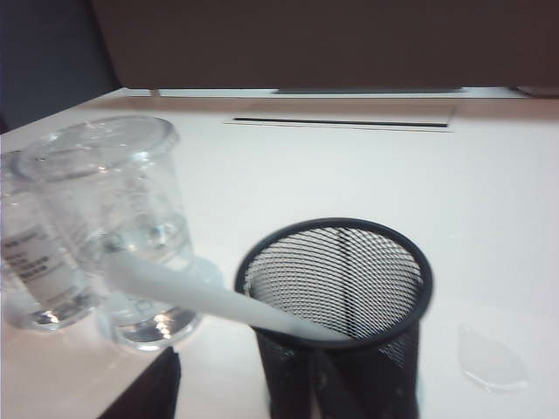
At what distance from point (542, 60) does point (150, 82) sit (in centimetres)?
79.5

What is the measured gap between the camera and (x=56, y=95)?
2880mm

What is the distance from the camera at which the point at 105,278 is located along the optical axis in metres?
0.248

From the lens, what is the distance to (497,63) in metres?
0.621

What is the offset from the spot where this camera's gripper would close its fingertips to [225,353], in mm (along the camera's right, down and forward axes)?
(-31, 63, 178)

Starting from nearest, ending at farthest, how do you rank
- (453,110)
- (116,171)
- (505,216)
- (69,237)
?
(116,171)
(69,237)
(505,216)
(453,110)

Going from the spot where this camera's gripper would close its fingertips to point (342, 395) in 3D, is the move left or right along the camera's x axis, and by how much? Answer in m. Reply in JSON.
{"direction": "right", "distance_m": 0.021}

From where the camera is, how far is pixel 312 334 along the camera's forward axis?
0.530 ft

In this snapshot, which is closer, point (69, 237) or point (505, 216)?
point (69, 237)

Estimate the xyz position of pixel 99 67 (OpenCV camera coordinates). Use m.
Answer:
(-1.449, -1.100, 3.123)

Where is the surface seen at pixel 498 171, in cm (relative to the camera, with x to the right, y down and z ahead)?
(23.8, -4.1, 44.4)

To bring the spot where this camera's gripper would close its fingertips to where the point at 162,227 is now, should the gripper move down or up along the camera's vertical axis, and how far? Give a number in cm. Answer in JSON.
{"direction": "up", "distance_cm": 2.5}

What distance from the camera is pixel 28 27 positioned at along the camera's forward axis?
2.635m

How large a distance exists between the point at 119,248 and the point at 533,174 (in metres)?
0.417

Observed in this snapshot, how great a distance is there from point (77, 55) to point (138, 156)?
129.94 inches

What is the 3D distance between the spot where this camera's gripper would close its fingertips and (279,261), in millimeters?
122

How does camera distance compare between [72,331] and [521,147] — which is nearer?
[72,331]

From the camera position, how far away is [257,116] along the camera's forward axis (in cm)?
73.3

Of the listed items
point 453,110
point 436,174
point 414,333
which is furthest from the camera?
point 453,110

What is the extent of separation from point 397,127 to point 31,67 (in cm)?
294.1

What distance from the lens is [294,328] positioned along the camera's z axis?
0.524ft

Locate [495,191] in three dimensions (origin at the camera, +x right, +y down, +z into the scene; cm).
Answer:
(21.6, -1.7, 40.8)

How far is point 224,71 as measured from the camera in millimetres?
846

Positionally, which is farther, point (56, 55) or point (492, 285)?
point (56, 55)

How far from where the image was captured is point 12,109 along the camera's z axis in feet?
8.680

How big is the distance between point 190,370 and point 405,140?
1.380 feet

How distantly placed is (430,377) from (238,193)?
0.305 m
